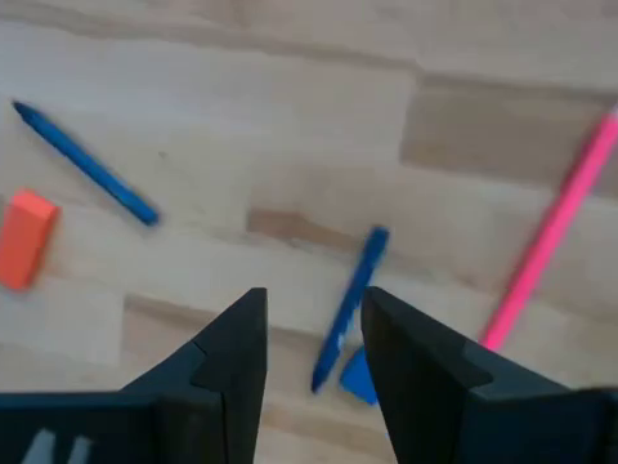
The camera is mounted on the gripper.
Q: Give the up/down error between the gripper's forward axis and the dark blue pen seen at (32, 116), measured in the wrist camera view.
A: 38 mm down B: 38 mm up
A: B: 38 mm up
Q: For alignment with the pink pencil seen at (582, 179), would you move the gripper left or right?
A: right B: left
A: A: right
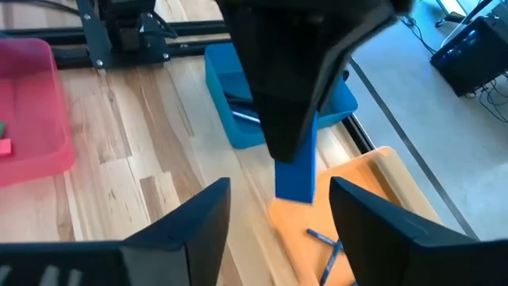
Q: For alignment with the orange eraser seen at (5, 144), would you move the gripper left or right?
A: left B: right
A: A: left
